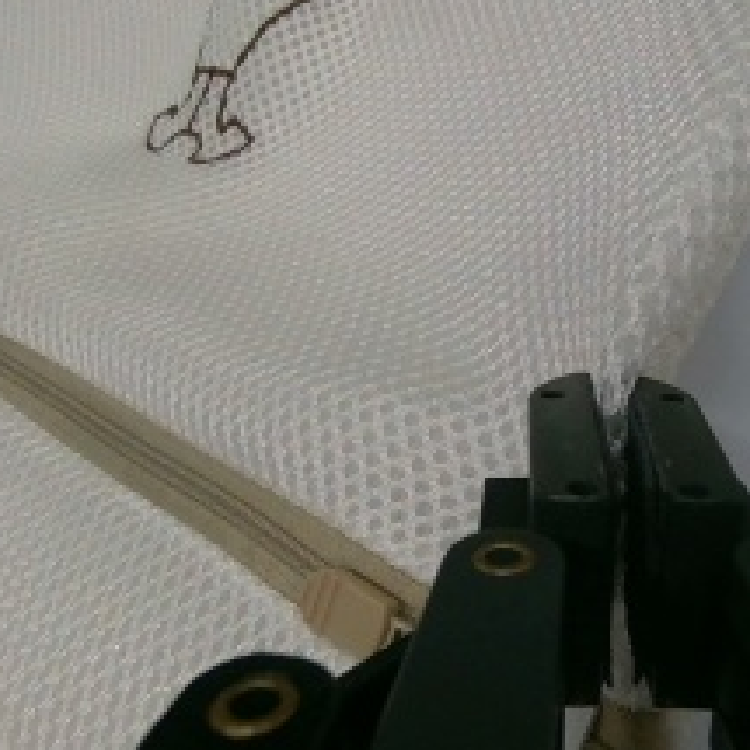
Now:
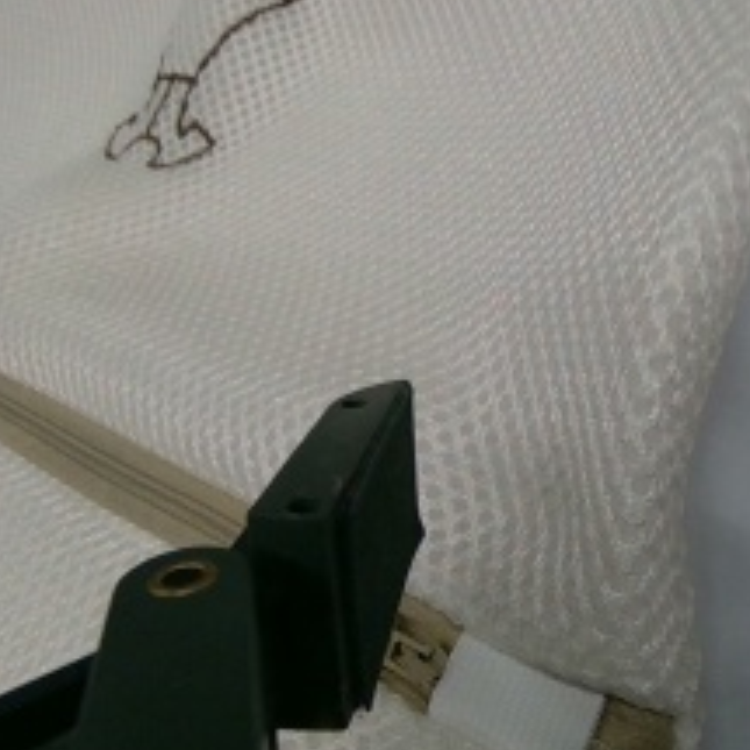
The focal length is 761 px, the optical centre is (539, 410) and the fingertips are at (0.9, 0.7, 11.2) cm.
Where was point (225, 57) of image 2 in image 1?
[262, 51]
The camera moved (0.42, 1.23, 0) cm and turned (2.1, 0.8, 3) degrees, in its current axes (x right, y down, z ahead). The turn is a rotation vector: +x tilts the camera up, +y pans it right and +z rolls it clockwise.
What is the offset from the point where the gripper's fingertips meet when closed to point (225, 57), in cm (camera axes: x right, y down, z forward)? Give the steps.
Same point in image 1: (262, 51)
Lens distortion: small
With the camera's turn undone = (262, 51) rotated by (-2.1, -0.8, -3) degrees = (237, 98)
Parallax in y = 98 - 57 = 41 px
Pixels from centre = 98 - 410 = -312 px
Depth = (focal length · move down - pixels from centre · move ahead) / parallax = (761 · 1.23 - (-312) · 0) / 41 = (936.03 - 0) / 41 = 936.03 / 41 = 22.8 cm
Right of the camera ≈ -9.5 cm
Down from the camera ≈ -10.7 cm
From the fingertips = (right, down, depth) - fingertips = (-9.5, -10.7, 22.8) - (0.9, 0.7, 11.2) = (-10.4, -11.4, 11.6) cm
Between the fingers? no
